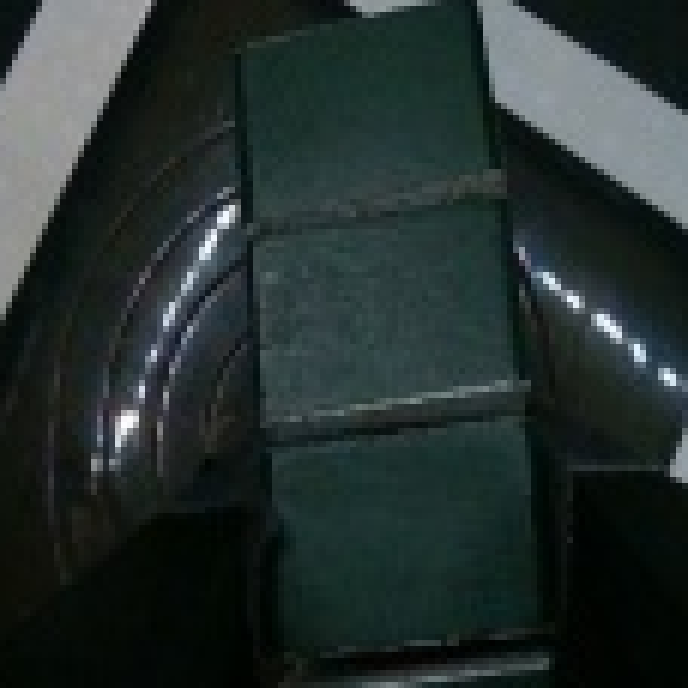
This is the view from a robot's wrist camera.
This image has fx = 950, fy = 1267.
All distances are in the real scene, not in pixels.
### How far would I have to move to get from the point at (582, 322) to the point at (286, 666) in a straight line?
~8.1 centimeters

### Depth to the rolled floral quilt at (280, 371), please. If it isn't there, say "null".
null

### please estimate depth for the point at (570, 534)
The point at (570, 534) sits about 11.5 centimeters away.

